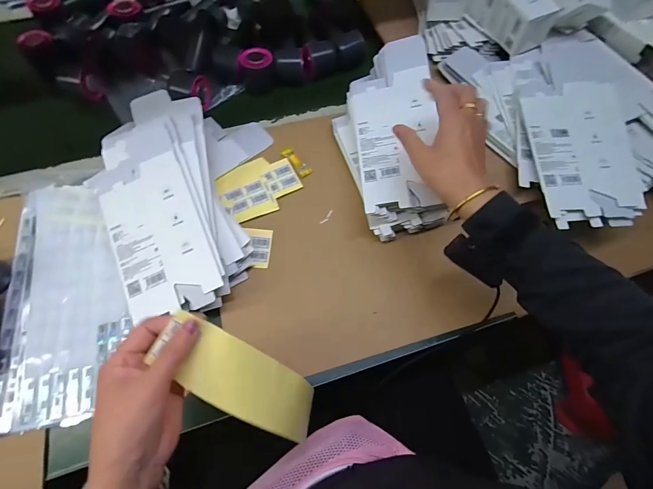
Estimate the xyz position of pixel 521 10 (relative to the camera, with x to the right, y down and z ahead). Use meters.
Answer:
(0.312, -0.376, 0.554)

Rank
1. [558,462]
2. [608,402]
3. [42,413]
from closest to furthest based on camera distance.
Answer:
[608,402], [42,413], [558,462]

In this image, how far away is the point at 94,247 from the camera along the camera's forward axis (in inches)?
19.63

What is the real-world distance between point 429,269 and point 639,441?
0.968 feet

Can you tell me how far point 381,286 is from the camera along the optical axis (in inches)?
21.90

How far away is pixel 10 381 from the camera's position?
42.3cm

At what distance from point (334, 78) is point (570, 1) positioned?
0.395 metres

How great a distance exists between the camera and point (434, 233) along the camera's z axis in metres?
0.519

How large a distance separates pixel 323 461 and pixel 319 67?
641 mm

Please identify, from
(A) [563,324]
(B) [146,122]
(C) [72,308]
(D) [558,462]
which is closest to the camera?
(A) [563,324]

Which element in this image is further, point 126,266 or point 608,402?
point 126,266

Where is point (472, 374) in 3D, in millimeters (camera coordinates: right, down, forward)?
(484, 431, 1144)

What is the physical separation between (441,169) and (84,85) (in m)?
0.611

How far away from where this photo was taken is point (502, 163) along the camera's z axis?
54.3 cm

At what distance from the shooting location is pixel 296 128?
0.601 m

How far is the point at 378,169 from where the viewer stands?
1.612 feet

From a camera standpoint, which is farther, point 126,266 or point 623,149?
point 623,149

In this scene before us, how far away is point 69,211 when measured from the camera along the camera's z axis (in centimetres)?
51.8

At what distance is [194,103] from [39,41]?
1.150 ft

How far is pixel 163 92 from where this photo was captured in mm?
550

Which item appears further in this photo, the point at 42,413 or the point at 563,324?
the point at 42,413

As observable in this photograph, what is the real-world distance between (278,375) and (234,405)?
0.048 m

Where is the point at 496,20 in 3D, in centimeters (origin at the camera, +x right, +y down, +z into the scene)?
(29.7, -39.3, 60.4)
